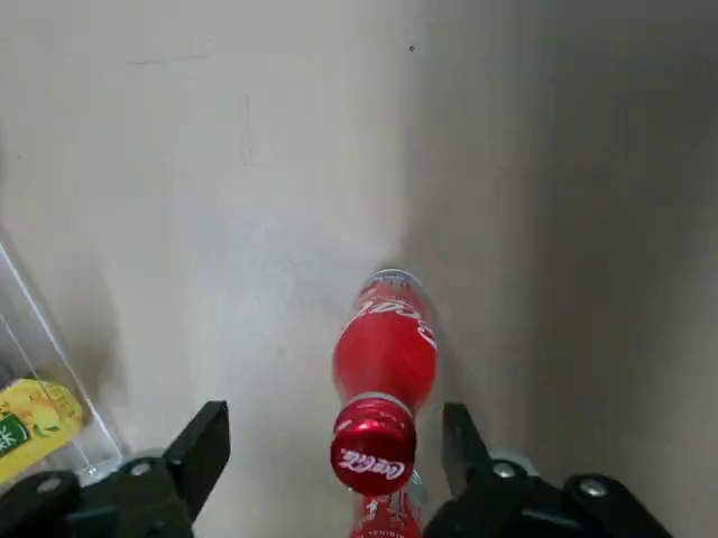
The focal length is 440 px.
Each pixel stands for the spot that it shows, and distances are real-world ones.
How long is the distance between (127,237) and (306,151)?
153mm

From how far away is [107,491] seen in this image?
0.096 m

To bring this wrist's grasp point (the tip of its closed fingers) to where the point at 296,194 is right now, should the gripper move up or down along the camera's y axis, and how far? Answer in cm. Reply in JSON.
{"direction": "up", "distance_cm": 10.7}

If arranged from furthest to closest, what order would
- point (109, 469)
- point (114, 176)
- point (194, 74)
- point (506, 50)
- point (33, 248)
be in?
point (109, 469), point (33, 248), point (114, 176), point (194, 74), point (506, 50)

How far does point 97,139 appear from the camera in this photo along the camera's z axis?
1.030 ft

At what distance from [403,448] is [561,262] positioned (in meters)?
0.208

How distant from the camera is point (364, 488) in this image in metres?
0.139

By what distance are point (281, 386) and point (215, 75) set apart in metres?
0.230

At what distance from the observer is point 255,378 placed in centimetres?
34.0

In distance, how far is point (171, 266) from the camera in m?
0.328

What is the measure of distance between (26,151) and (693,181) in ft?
1.526

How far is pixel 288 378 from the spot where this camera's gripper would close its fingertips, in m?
0.189

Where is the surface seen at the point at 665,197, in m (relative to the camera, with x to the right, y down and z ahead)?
(0.196, -0.050, 0.278)

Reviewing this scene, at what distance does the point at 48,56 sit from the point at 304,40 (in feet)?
0.606

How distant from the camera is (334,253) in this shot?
31.1cm

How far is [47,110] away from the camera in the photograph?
31.4 centimetres

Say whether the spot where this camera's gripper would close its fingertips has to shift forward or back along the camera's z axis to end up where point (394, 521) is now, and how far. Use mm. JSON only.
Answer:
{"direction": "forward", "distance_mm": 123}

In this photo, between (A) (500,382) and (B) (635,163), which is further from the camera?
(A) (500,382)

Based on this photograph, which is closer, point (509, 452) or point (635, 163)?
point (635, 163)

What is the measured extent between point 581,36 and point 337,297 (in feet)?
0.753

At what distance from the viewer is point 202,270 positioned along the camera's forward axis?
1.070ft

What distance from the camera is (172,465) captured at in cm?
10.8

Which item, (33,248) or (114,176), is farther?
(33,248)

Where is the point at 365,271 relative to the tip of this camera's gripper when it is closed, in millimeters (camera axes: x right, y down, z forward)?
(11, -53, 155)

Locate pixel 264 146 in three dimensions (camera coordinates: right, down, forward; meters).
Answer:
(-0.067, -0.090, 0.301)

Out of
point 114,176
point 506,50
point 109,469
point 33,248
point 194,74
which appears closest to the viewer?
point 506,50

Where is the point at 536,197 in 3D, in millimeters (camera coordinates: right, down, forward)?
(116, -51, 287)
